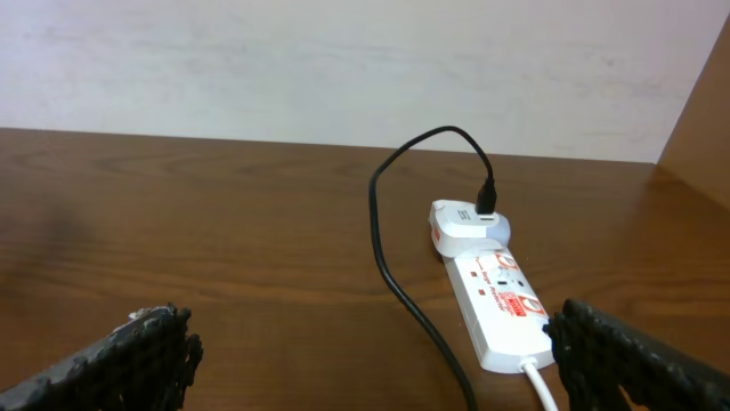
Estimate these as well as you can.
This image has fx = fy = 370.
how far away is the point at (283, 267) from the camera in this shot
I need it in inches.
14.0 in
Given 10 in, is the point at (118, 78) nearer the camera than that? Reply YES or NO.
NO
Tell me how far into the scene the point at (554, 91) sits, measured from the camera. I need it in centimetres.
58.9 cm
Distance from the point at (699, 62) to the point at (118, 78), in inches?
35.2 in
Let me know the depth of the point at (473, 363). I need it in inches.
10.9 in
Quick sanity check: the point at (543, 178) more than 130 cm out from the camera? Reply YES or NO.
NO
